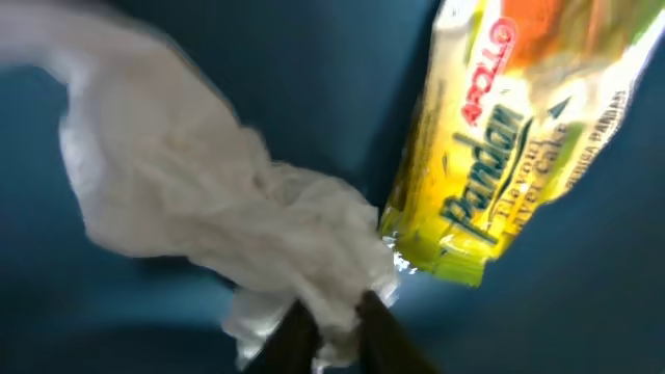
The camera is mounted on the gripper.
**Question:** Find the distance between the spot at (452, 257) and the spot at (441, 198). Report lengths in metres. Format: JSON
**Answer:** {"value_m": 0.021}

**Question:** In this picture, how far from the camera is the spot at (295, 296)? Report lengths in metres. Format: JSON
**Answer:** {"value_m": 0.089}

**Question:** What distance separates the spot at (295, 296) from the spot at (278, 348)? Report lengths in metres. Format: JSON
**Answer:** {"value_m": 0.028}

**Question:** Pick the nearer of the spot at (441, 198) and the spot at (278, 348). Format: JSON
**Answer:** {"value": "spot at (278, 348)"}

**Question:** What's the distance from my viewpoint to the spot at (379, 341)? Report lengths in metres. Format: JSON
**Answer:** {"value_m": 0.064}

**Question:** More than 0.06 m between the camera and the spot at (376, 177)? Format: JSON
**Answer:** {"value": true}

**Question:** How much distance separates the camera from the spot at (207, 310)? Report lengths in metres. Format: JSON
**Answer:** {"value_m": 0.108}

